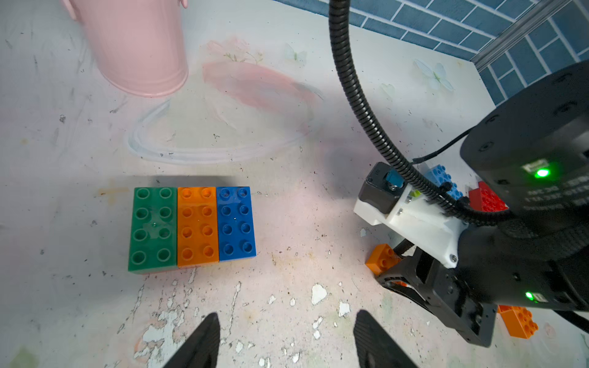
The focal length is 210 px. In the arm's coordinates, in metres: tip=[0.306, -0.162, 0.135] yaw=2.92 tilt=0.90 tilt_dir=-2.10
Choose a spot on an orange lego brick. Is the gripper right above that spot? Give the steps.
Orange lego brick: at (197, 200)
Spot straight below the gripper: (242, 297)
Error right in the image ≈ -0.051 m
Error up in the image ≈ 0.077 m
Image right, in the arm's axes = (cos(yaw), sin(yaw)) = (cos(2.92), sin(2.92)) = (-0.976, 0.220)
Image up, in the arm's axes = (-sin(yaw), cos(yaw)) = (-0.220, -0.976)
Move = error right × image right + error up × image up = -0.051 × (-0.976, 0.220) + 0.077 × (-0.220, -0.976) = (0.033, -0.086) m
Goal = tip + move = (0.306, -0.162) + (0.033, -0.086) = (0.339, -0.248) m
Distance to move = √(0.033² + (-0.086)²) = 0.092 m
Lined up (within 0.02 m)? 0.092 ≥ 0.02, so no
